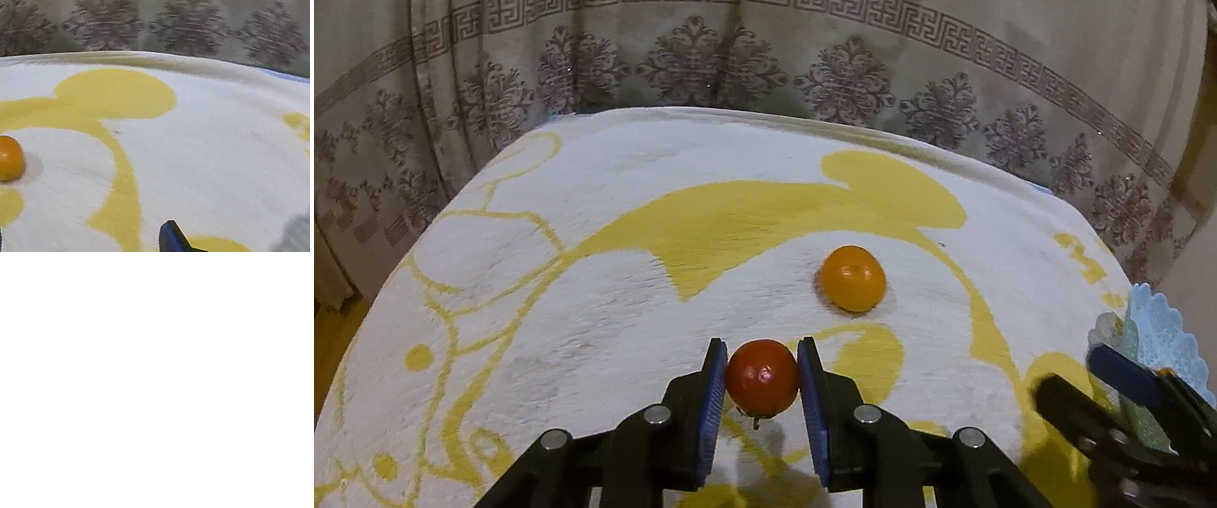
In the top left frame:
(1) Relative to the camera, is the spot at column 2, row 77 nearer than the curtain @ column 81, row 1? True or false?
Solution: True.
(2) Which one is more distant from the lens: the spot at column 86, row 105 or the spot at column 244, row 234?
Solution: The spot at column 86, row 105.
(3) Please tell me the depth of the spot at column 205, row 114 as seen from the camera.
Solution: 297 mm.
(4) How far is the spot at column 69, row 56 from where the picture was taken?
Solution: 394 mm.
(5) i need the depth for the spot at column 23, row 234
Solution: 162 mm.
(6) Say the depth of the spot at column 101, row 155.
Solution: 232 mm.
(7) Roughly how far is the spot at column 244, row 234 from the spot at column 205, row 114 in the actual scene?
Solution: 147 mm.
